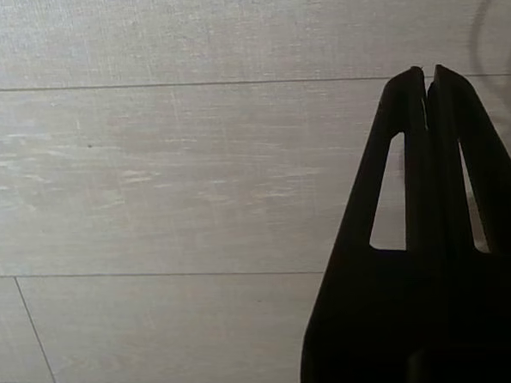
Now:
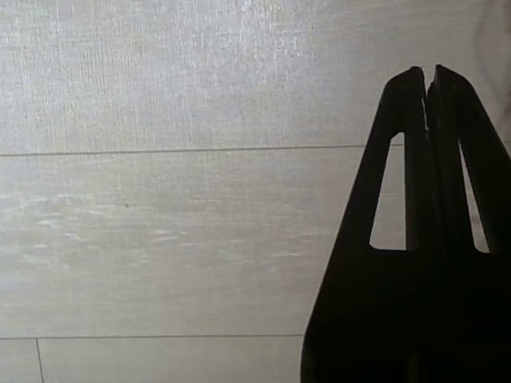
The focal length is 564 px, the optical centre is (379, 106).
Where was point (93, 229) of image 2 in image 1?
[55, 171]
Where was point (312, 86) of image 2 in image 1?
[292, 10]
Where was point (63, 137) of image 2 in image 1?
[3, 72]
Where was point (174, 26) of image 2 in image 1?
out of view
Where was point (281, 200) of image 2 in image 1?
[263, 139]
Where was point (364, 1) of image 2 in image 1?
out of view
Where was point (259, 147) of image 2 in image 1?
[234, 81]
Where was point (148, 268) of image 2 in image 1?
[122, 209]
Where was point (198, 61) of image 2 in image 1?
out of view
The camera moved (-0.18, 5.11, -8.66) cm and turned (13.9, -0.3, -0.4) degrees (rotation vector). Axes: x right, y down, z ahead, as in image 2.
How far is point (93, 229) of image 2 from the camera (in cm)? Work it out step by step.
In image 1: (55, 171)
Lens distortion: small
With the camera's turn undone = (55, 171) rotated by (-13.9, 0.3, 0.4) degrees = (39, 314)
Parallax in y = 314 - 229 = 85 px
Pixels from centre = 314 - 106 = 208 px
Depth = (focal length * move down - pixels from centre * move ahead) / parallax = (564 * 5.11 - 208 * (-8.66)) / 85 = (2882.04 - (-1801.28)) / 85 = 4683.32 / 85 = 55.1 cm
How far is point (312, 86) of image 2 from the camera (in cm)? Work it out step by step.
In image 1: (292, 10)
Lens distortion: small
With the camera's turn undone = (292, 10) rotated by (-13.9, 0.3, 0.4) degrees = (296, 147)
Parallax in y = 147 - 86 = 61 px
Pixels from centre = 147 - 106 = 41 px
Depth = (focal length * move down - pixels from centre * move ahead) / parallax = (564 * 5.11 - 41 * (-8.66)) / 61 = (2882.04 - (-355.06)) / 61 = 3237.1 / 61 = 53.1 cm
